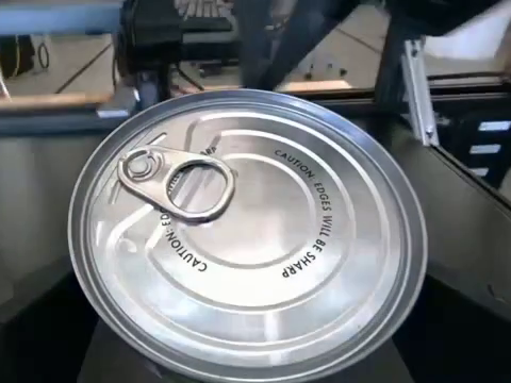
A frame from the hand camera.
<question>What's the horizontal offset of the silver-lidded can @ (258, 292) from the tool tip in this view (meters)? Count right as positive.</question>
<answer>0.002</answer>
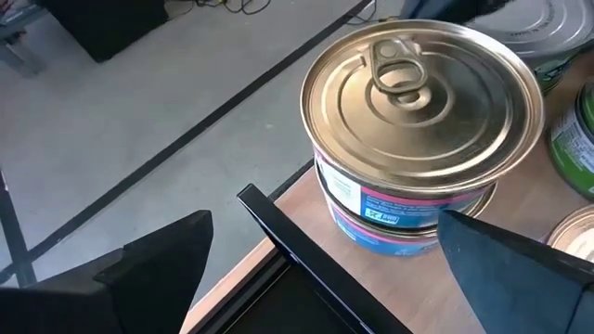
<question>What's the horizontal offset of the can @ (572, 135) from the tool tip in this view (meters)? Positive means right.</question>
<answer>0.136</answer>
